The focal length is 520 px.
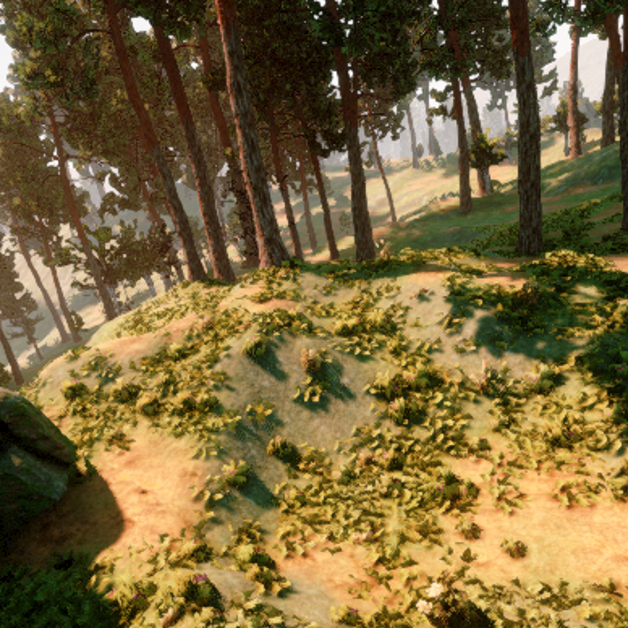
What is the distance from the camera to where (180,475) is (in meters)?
10.6

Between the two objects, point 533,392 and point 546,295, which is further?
point 546,295

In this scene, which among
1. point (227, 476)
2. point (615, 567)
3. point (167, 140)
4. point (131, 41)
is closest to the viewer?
point (615, 567)

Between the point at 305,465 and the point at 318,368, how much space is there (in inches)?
102

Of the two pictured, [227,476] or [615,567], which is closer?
[615,567]

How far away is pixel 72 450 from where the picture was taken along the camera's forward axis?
10392 millimetres

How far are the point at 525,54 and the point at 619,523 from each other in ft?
56.2

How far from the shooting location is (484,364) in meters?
12.5

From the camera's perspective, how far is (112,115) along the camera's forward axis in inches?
2016

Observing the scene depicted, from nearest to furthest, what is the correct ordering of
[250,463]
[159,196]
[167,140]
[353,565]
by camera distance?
[353,565] → [250,463] → [159,196] → [167,140]

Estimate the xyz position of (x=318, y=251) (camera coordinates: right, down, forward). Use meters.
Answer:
(0.20, -5.97, 51.35)

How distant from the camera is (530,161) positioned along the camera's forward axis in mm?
21030

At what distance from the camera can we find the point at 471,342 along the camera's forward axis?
13.7 meters

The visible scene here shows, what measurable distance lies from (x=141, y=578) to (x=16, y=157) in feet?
205

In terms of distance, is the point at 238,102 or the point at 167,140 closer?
the point at 238,102

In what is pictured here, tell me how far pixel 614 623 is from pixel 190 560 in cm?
607

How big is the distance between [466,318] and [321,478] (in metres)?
5.95

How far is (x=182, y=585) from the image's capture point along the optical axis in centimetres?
725

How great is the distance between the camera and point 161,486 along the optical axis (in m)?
10.4

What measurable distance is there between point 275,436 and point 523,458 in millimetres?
5415

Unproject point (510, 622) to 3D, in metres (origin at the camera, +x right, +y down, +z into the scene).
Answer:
(2.50, 3.98, 6.71)

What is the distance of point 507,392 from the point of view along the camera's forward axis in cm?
1245

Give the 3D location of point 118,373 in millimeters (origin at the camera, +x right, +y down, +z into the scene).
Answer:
(-5560, 1700, 14197)
